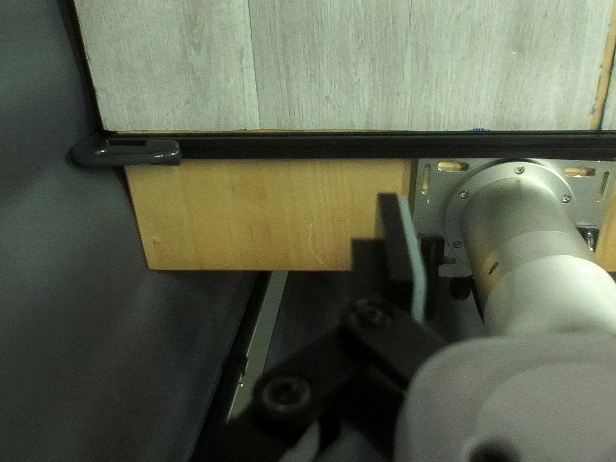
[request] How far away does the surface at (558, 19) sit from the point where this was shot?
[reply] 43.0 centimeters
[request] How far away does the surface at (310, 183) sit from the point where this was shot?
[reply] 52.3 centimeters
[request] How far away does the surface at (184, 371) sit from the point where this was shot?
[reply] 62.7 centimeters
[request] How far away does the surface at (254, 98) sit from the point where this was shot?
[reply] 48.9 centimeters
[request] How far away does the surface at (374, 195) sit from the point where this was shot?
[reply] 52.2 centimeters
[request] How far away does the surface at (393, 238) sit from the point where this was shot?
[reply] 12.2 centimeters
